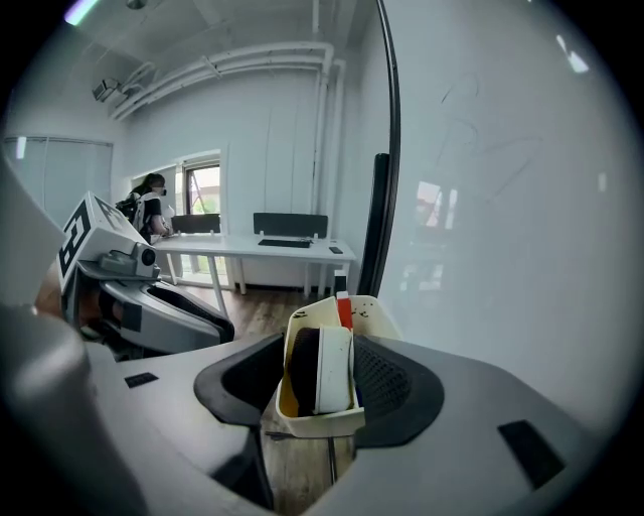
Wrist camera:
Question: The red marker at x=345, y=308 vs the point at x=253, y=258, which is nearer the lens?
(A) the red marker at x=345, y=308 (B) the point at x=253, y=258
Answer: A

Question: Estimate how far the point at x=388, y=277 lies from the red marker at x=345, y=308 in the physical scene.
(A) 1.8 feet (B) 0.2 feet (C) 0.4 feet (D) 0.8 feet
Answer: B

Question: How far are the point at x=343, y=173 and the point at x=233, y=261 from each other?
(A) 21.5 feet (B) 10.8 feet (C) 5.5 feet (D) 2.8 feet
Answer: C

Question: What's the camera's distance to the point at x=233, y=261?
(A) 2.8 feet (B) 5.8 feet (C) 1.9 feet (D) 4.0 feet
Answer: B

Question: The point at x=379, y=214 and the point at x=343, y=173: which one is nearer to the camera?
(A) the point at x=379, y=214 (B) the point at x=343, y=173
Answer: A

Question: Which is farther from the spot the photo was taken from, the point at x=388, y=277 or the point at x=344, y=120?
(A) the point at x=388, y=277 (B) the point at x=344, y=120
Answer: B

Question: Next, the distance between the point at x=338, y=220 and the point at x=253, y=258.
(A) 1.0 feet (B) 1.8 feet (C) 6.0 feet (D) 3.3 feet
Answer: D

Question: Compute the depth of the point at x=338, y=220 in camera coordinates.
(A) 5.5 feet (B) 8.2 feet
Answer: A

